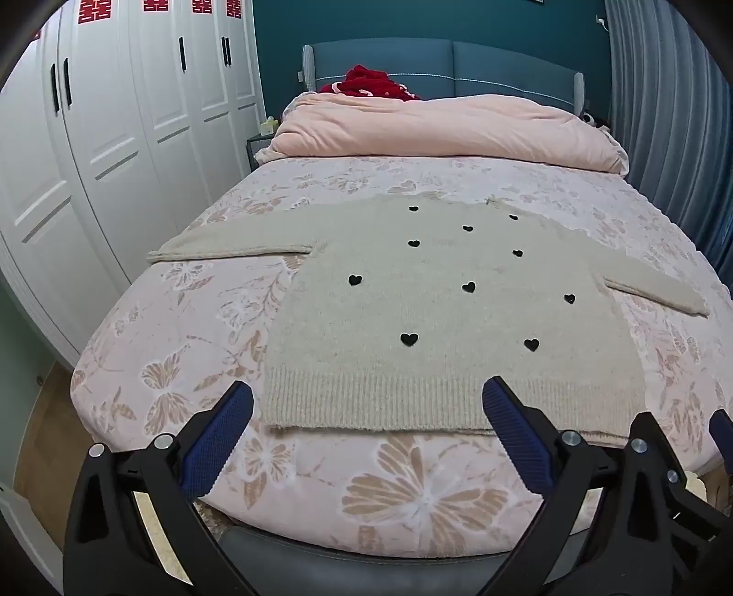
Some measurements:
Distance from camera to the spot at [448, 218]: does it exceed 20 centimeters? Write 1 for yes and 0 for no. 1
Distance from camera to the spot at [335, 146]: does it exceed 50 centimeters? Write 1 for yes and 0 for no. 1
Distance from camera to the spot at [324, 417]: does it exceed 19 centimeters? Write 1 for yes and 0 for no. 1
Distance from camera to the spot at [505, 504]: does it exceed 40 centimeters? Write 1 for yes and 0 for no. 0
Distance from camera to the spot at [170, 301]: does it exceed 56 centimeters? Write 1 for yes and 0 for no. 0
